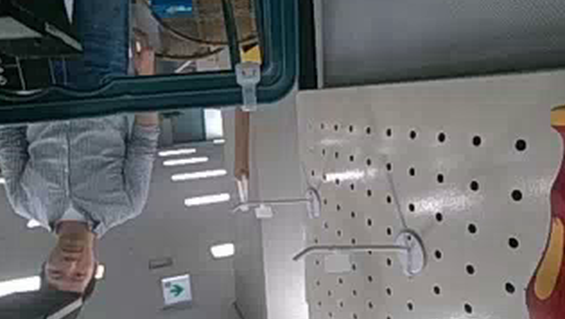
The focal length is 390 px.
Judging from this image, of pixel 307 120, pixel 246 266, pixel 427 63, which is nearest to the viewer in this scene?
pixel 427 63

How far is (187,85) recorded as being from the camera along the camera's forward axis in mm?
140

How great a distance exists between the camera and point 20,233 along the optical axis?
3274 millimetres

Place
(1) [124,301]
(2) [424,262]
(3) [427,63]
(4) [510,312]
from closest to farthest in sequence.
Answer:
(4) [510,312] → (2) [424,262] → (3) [427,63] → (1) [124,301]

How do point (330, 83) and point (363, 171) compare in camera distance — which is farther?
point (330, 83)

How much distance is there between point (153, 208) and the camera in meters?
3.381

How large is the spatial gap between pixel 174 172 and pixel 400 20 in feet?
12.026

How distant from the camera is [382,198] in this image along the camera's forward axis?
1.138 ft

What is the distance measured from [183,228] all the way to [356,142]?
304.2cm

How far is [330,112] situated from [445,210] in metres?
0.173

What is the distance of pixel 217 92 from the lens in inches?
5.51

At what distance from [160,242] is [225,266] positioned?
580 millimetres

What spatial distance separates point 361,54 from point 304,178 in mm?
168

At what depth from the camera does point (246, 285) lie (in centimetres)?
246.6

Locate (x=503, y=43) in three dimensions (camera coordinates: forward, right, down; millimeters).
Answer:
(262, 141, -74)

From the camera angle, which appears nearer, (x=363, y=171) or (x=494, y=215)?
(x=494, y=215)

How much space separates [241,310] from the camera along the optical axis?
105.59 inches

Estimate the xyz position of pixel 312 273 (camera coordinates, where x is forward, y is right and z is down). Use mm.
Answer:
(507, 39, 150)

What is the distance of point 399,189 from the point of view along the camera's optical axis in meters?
0.325

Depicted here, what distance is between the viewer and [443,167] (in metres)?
0.277

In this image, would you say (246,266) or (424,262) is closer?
(424,262)

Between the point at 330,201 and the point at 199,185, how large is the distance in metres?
3.308

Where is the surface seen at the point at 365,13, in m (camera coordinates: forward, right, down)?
(0.397, 0.081, -0.144)
